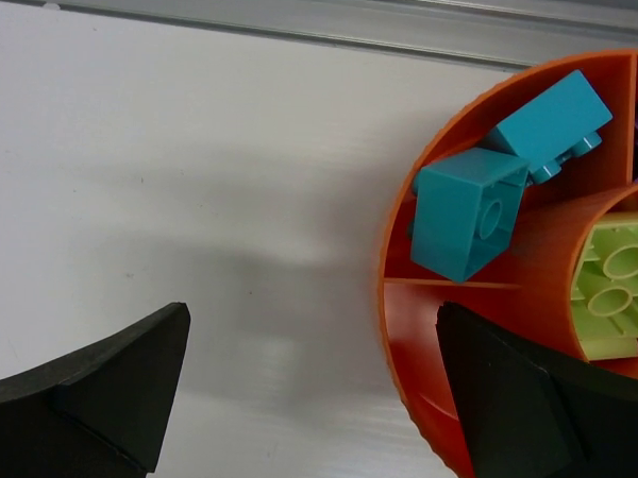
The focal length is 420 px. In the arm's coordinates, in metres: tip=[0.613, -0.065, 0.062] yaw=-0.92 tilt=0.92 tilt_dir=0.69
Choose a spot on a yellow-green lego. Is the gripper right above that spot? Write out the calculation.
Yellow-green lego: at (613, 274)
Where the gripper would land: (319, 302)
Offset right in the picture ≈ 0.092 m
Offset up in the picture ≈ 0.013 m
Picture right, in the arm's axes = (cos(yaw), sin(yaw)) = (cos(-0.92), sin(-0.92)) = (0.606, -0.796)
Picture up, in the arm's axes = (-sin(yaw), cos(yaw)) = (0.796, 0.606)
Move = offset right · picture right + offset up · picture up = 0.092 · (0.606, -0.796) + 0.013 · (0.796, 0.606) = (0.066, -0.065) m
New position = tip + move = (0.613, -0.065) + (0.066, -0.065) = (0.679, -0.130) m
Distance to move = √(0.066² + (-0.065)²) = 0.093 m
Lined up (within 0.02 m)? 0.093 ≥ 0.02, so no
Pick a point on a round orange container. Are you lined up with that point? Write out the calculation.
Round orange container: at (520, 290)
Where the gripper would land: (319, 302)
Offset right in the picture ≈ 0.065 m
Offset up in the picture ≈ 0.008 m
Picture right, in the arm's axes = (cos(yaw), sin(yaw)) = (cos(-0.92), sin(-0.92)) = (0.606, -0.796)
Picture up, in the arm's axes = (-sin(yaw), cos(yaw)) = (0.796, 0.606)
Move = offset right · picture right + offset up · picture up = 0.065 · (0.606, -0.796) + 0.008 · (0.796, 0.606) = (0.046, -0.047) m
New position = tip + move = (0.613, -0.065) + (0.046, -0.047) = (0.659, -0.112) m
Distance to move = √(0.046² + (-0.047)²) = 0.066 m
Lined up (within 0.02 m)? 0.066 ≥ 0.02, so no
